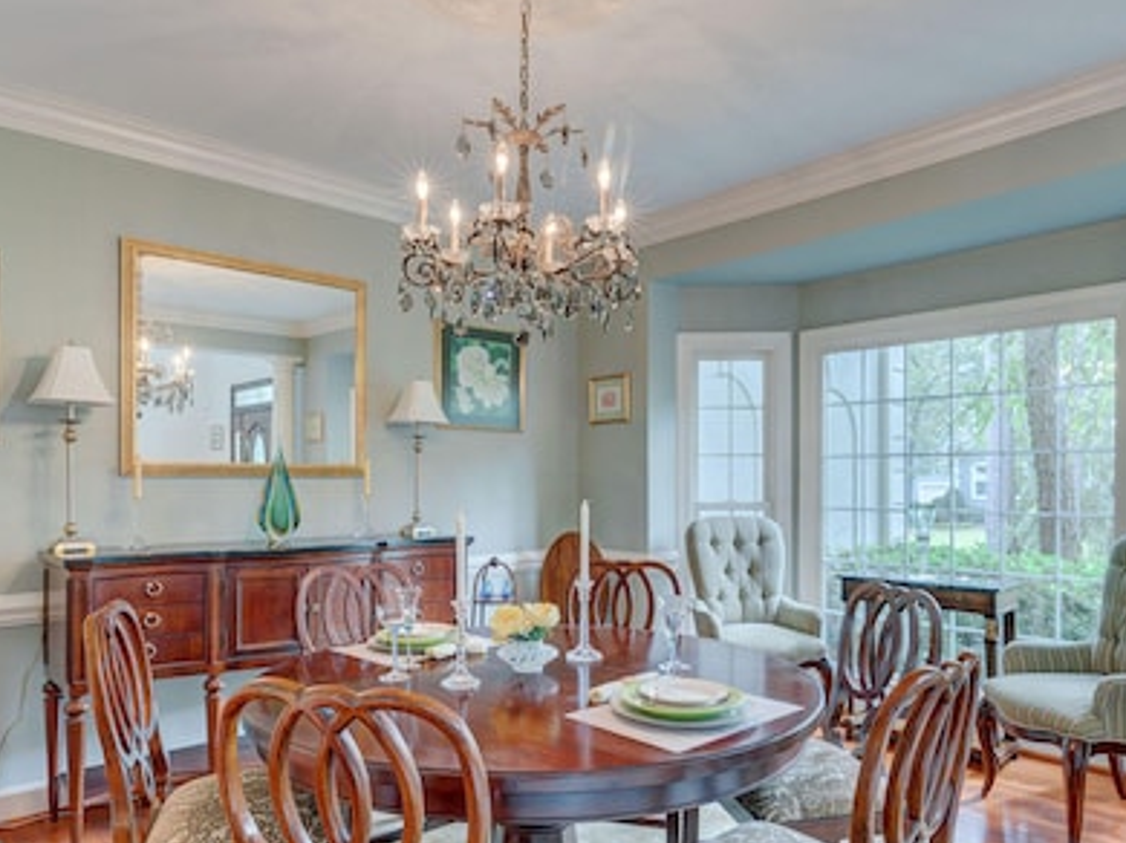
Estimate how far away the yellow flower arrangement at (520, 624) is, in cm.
215.7
